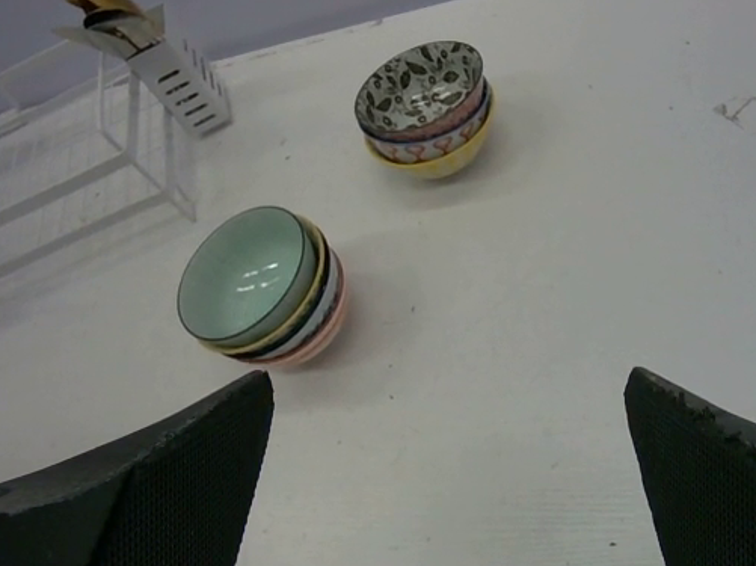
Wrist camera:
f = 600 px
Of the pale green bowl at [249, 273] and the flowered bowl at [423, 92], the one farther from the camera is the flowered bowl.
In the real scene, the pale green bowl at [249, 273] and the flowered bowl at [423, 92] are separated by 234 millimeters, point to point.
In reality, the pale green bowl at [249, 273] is 111 millimeters wide.
